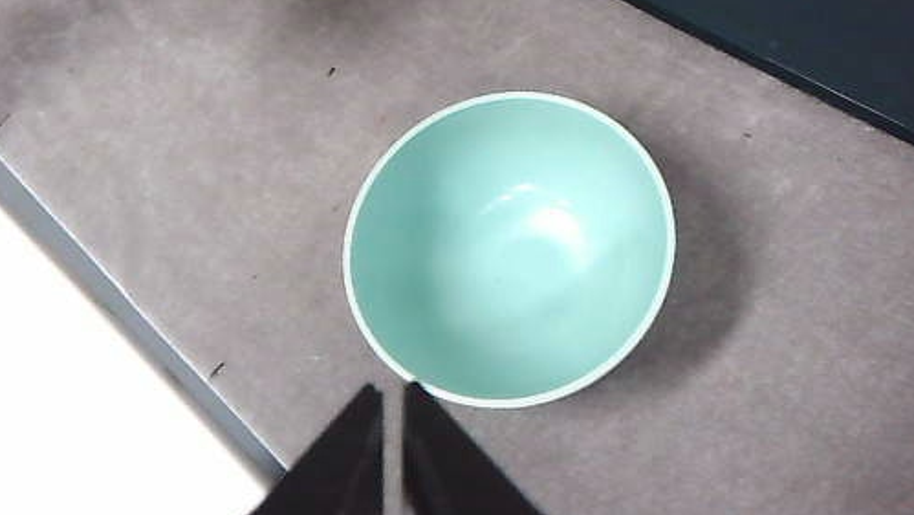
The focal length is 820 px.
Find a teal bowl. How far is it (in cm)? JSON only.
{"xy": [510, 233], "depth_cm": 35.3}
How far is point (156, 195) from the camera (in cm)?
42.9
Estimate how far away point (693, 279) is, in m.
0.32
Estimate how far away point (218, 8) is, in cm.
46.6
